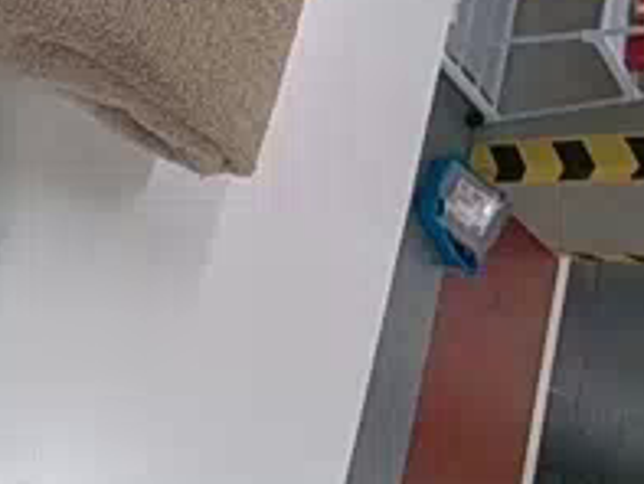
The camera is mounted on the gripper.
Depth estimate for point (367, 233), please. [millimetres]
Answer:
400 mm
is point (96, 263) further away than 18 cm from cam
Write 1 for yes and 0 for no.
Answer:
1
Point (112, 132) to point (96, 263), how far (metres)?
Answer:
0.049 m
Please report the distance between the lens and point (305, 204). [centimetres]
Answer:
35.6 cm
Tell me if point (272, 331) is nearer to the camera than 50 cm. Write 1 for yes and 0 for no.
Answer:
1
